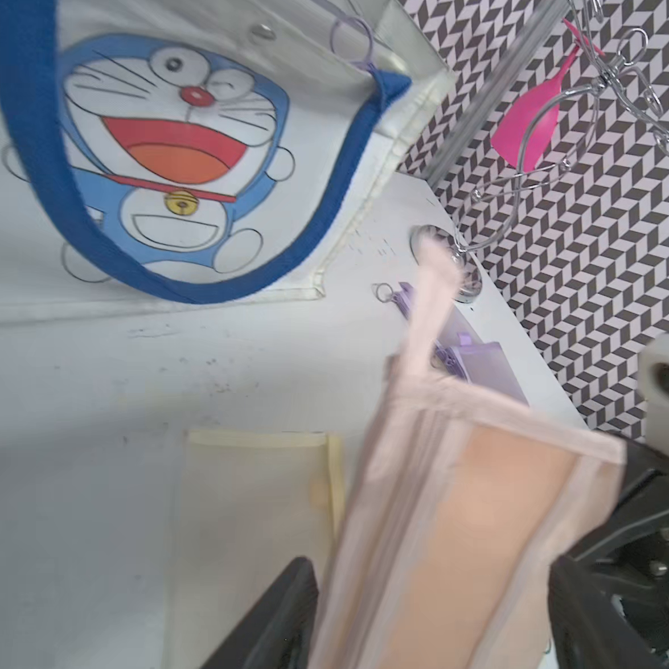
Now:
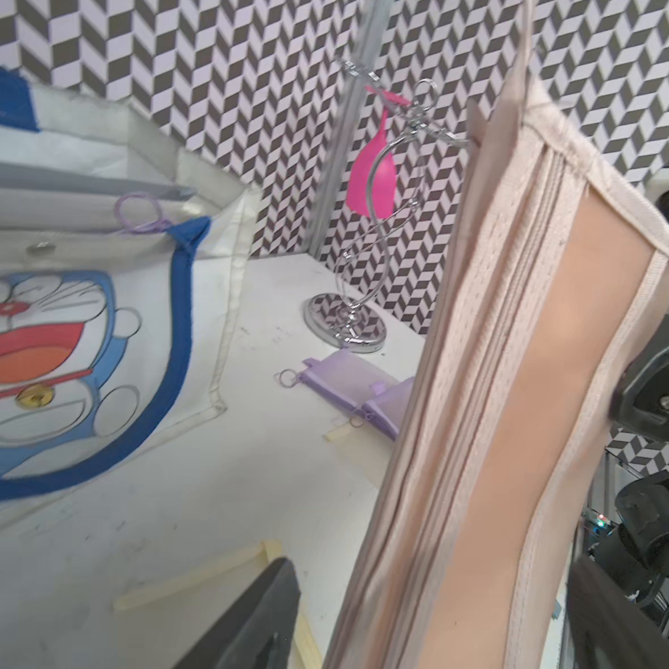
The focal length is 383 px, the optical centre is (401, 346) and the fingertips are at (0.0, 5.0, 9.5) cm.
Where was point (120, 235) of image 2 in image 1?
[334, 55]
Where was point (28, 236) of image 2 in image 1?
[259, 9]
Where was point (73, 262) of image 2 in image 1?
[277, 67]
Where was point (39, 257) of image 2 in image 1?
[253, 45]
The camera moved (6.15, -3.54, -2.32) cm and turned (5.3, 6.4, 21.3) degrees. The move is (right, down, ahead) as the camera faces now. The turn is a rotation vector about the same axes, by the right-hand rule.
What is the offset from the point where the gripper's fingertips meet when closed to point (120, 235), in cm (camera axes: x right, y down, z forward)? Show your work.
Match in image 1: (334, 55)
Lens distortion: small, but non-square pixels can throw off triangulation
Estimated depth ≈ 24.1 cm
Right of the camera ≈ -17.8 cm
Down from the camera ≈ -6.6 cm
From the fingertips = (right, down, depth) - fingertips = (-17.8, -6.6, 24.1) - (0.0, 5.0, 9.5) = (-17.8, -11.6, 14.6) cm
Would closing now pinch that exact spot? no
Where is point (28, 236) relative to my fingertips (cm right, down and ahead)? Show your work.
Match in image 1: (259, 9)
Lens distortion: small, but non-square pixels can throw off triangulation
Estimated depth ≈ 20.1 cm
Right of the camera ≈ -19.7 cm
Down from the camera ≈ -5.4 cm
From the fingertips = (right, down, depth) - fingertips = (-19.7, -5.4, 20.1) - (0.0, 5.0, 9.5) = (-19.7, -10.4, 10.6) cm
Would closing now pinch that exact spot? no
